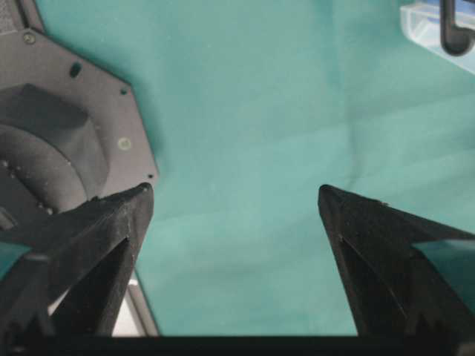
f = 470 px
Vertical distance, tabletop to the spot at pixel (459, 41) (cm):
10.7
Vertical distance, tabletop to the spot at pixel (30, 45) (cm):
1.5
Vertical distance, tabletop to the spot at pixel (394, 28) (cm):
0.0
